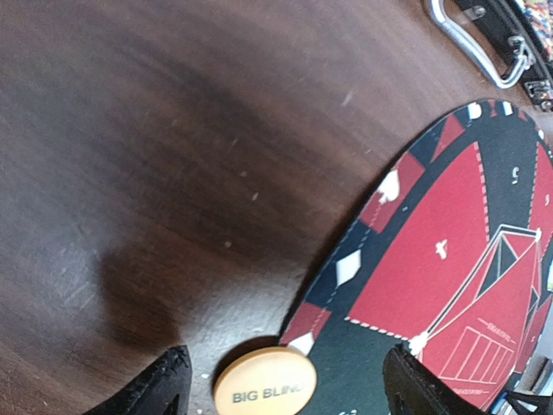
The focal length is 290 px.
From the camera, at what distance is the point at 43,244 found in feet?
0.255

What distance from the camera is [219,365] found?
0.363 feet

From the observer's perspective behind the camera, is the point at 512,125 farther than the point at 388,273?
Yes

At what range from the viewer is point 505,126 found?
0.172 metres

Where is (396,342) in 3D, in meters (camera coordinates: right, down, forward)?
(0.064, 0.073, 0.149)

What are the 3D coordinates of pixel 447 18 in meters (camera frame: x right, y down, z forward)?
(0.095, -0.115, 0.125)

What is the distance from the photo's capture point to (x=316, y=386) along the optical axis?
131 millimetres

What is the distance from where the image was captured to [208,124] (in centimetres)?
9.6

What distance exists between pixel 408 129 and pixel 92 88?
0.454 feet

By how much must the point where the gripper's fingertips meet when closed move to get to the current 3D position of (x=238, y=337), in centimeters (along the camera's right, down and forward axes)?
(-2.0, -0.2, 1.9)

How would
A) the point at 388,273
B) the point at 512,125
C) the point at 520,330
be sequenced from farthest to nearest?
the point at 520,330 > the point at 512,125 > the point at 388,273

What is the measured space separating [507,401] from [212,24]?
0.535 m

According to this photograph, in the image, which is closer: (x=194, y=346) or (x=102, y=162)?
(x=102, y=162)

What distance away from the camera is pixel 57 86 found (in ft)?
0.236

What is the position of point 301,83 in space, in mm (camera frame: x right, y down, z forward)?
(6, -52, 107)

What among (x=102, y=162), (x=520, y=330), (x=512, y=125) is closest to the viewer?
(x=102, y=162)

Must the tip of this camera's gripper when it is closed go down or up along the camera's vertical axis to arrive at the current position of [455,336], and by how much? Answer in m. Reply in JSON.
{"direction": "down", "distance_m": 0.038}

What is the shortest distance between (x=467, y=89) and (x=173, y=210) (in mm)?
184

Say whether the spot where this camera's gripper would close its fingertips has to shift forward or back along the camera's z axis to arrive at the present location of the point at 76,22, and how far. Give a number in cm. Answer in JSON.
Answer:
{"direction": "back", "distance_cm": 2.4}

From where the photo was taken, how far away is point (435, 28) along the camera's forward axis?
13.4 centimetres

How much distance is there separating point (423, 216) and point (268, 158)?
0.089m

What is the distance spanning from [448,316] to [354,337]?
8.4cm

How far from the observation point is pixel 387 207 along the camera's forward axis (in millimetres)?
130

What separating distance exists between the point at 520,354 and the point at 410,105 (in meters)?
0.393

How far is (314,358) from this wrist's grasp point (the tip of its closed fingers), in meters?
0.039

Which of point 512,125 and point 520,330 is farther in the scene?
point 520,330

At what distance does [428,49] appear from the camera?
5.23 inches
